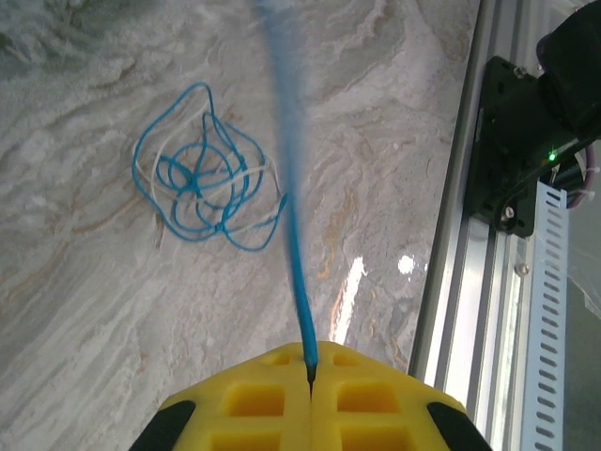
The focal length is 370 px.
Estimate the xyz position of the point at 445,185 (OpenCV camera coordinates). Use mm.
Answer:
(125, -36, 328)

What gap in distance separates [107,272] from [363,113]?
236 millimetres

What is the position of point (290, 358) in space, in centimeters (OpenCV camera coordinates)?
(-0.3, 2.9, 8.1)

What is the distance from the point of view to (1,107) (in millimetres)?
232

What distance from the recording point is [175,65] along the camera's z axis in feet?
0.92

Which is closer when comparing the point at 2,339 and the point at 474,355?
the point at 2,339

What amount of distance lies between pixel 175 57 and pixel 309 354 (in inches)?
10.81

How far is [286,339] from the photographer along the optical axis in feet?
0.80

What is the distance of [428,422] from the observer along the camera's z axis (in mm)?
57

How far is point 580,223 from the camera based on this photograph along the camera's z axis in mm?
371

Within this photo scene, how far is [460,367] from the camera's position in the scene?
276 mm

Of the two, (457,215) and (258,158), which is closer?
(258,158)

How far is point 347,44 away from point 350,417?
0.35m

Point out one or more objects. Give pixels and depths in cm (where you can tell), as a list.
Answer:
- aluminium rail [488, 283]: 30.9 cm
- blue cable [293, 226]

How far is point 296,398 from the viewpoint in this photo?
64 millimetres

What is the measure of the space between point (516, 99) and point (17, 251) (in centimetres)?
39.2

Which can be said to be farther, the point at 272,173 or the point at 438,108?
the point at 438,108

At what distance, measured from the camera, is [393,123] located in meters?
0.33
